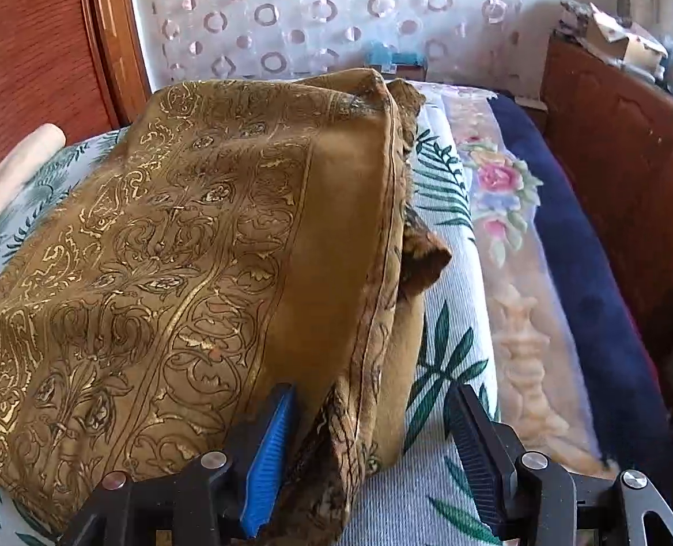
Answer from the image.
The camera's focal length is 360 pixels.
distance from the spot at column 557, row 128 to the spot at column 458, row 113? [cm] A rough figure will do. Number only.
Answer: 85
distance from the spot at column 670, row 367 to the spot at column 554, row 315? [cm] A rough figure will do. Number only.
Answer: 78
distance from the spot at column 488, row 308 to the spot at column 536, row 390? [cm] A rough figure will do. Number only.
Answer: 16
